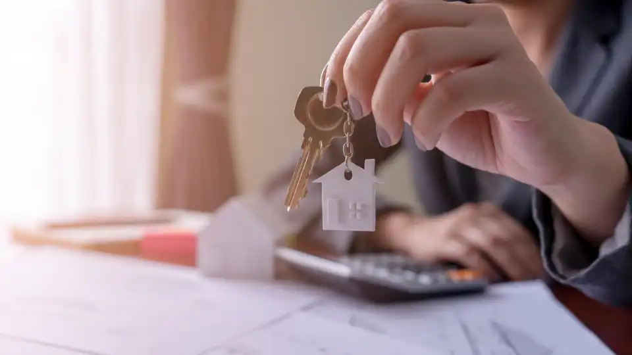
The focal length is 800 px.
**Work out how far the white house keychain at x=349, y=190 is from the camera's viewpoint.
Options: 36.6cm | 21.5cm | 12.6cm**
36.6cm

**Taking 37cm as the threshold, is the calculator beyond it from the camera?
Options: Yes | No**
Yes

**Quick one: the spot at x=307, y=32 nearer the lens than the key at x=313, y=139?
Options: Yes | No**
No

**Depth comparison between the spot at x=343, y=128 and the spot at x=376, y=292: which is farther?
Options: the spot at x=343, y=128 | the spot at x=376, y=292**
the spot at x=376, y=292

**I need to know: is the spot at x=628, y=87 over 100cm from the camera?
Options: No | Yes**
No

